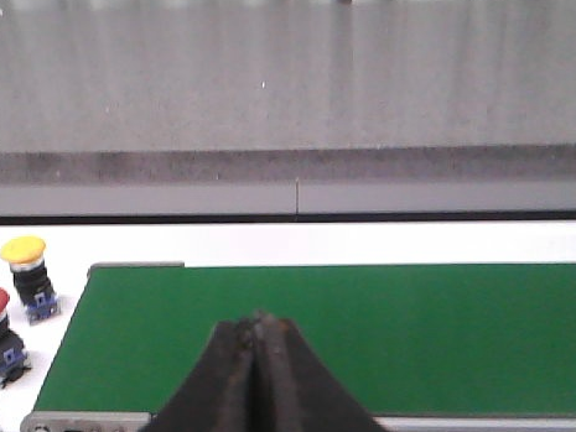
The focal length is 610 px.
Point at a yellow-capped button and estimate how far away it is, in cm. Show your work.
Position in the image: (24, 249)
Opposite edges: (0, 252), (45, 247)
Apparent size = sqrt((45 - 0)^2 + (252 - 247)^2) = 45 px
Physical size: about 3.7 cm
Depth = focal length * physical size / apparent size = 610 * 3.7 / 45 = 50.2 cm
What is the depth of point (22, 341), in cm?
52.1
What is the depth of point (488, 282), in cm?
45.9
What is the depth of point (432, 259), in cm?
60.0
